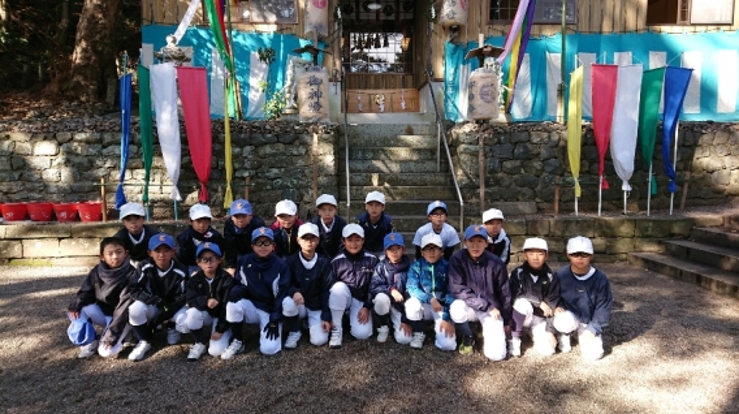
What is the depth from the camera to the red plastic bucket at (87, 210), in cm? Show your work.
Edge pixels: (77, 211), (102, 211)
Real size across the line of sight ≈ 32.5 cm
Size in the image = 102 - 77 = 25 px
Focal length ≈ 460 px
Distance from the camera = focal length × real size / size in the image = 460 × 32.5 / 25 = 598.0 cm
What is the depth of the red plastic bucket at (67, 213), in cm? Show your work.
Edge pixels: (53, 211), (77, 211)
Real size across the line of sight ≈ 32.1 cm
Size in the image = 77 - 53 = 24 px
Distance from the camera = focal length × real size / size in the image = 460 × 32.1 / 24 = 615.2 cm
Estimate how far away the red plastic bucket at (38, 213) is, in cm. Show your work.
Edge pixels: (26, 210), (53, 210)
Real size across the line of sight ≈ 36.0 cm
Size in the image = 53 - 26 = 27 px
Distance from the camera = focal length × real size / size in the image = 460 × 36.0 / 27 = 613.3 cm
